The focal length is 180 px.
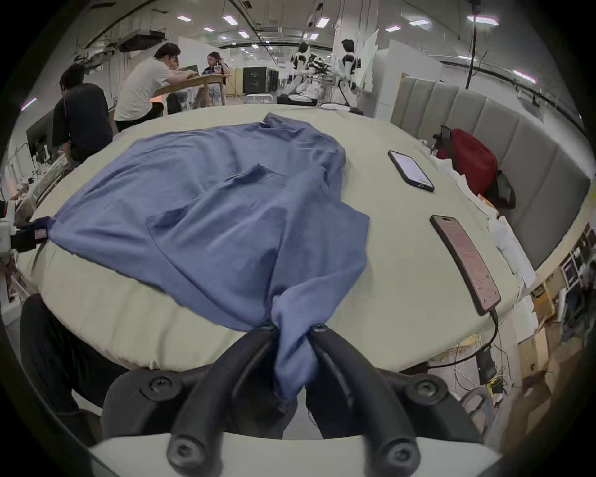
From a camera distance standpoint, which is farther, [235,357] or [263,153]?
[263,153]

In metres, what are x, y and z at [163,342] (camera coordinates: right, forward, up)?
(-0.102, 0.092, -0.078)

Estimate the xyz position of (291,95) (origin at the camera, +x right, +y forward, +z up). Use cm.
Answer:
(-12.8, 268.3, 278.1)

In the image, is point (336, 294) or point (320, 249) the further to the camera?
point (320, 249)

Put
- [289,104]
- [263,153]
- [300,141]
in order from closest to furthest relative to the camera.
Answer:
[263,153]
[300,141]
[289,104]

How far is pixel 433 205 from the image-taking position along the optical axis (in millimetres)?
252

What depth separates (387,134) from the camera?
0.570 meters

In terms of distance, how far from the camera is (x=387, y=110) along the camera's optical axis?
7.038 feet

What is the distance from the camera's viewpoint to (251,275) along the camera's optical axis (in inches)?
4.81

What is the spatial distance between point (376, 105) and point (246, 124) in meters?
2.977

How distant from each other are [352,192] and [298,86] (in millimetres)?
3821

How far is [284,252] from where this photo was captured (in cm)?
13.4

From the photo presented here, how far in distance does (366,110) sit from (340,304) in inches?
144.11

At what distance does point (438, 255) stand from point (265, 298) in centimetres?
21.0

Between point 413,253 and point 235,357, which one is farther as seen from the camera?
point 413,253

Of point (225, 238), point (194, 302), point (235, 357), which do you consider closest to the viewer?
point (235, 357)

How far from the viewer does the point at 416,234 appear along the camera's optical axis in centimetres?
19.6

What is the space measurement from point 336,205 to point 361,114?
294.8cm

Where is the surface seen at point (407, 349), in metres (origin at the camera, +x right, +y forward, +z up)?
(0.083, 0.100, -0.084)

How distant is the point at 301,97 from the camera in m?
2.709

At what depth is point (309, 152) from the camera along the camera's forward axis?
0.916 ft

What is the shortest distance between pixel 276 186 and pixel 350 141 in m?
0.331

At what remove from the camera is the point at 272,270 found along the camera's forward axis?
0.415 feet
